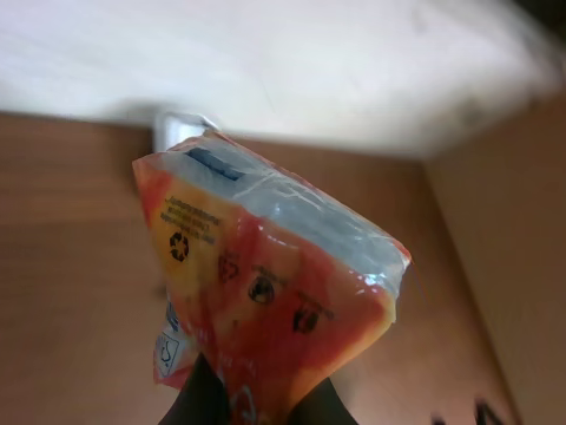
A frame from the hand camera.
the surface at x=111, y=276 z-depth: 18.9 inches
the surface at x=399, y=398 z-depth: 29.1 inches
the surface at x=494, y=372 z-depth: 39.0 inches
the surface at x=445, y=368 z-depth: 34.0 inches
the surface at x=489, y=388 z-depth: 37.3 inches
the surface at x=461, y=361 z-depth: 36.0 inches
